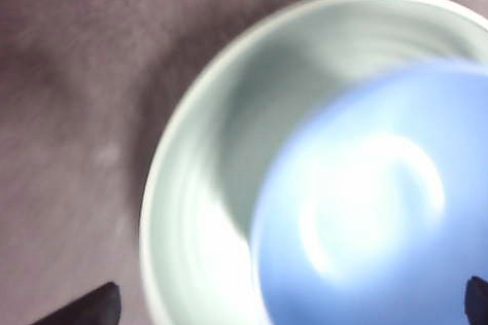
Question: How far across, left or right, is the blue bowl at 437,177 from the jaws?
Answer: Approximately 66 millimetres right.

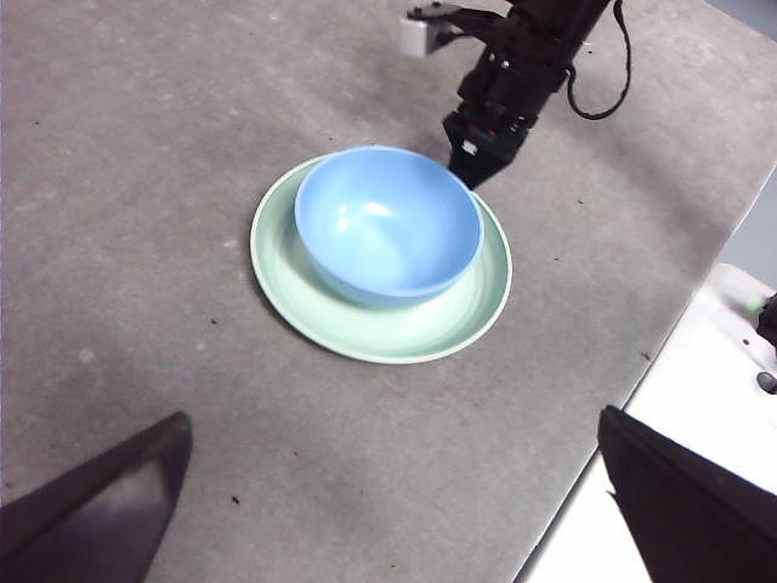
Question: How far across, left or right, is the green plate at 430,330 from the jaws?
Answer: Approximately 23 millimetres right.

